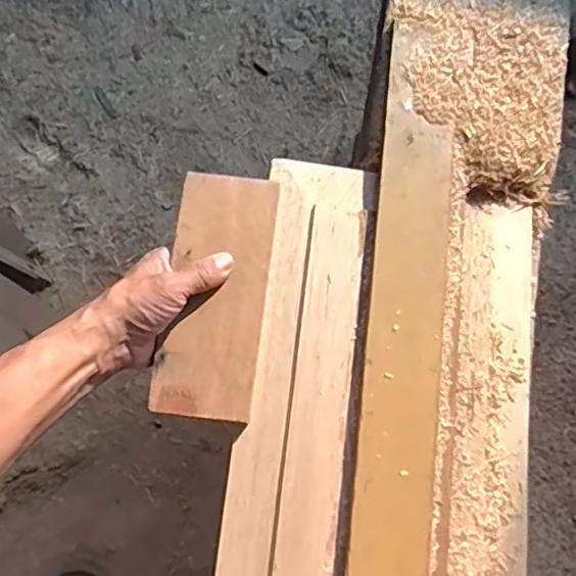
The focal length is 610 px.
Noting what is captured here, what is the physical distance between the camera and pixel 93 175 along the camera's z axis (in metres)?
1.328

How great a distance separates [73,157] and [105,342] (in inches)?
38.71

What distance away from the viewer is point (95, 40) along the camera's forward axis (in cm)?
143.7

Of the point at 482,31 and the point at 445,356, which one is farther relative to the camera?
the point at 482,31

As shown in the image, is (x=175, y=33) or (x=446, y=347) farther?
(x=175, y=33)

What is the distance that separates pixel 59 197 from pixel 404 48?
0.938m

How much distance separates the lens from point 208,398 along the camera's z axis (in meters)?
0.495

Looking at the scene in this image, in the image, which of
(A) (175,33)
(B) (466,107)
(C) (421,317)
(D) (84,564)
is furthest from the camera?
(A) (175,33)

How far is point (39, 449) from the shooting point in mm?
1125

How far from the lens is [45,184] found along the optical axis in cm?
131.1

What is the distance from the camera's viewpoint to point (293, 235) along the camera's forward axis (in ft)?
1.794

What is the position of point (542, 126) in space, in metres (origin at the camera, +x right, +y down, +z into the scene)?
(0.240, -0.153, 0.579)

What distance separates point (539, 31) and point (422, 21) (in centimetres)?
12.3

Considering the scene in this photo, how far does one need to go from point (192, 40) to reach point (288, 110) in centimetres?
29.2

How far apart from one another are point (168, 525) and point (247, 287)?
785mm

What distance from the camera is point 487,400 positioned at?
517mm

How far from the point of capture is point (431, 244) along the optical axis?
52.8cm

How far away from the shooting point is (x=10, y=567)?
1092 millimetres

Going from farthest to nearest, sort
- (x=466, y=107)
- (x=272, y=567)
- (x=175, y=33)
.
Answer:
(x=175, y=33)
(x=466, y=107)
(x=272, y=567)

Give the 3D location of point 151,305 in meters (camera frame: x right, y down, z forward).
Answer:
(-0.106, 0.014, 0.477)

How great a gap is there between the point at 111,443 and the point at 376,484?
0.815m

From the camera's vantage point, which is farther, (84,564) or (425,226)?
(84,564)

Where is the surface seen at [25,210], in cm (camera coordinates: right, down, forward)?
(-55.0, -16.1, 128.3)
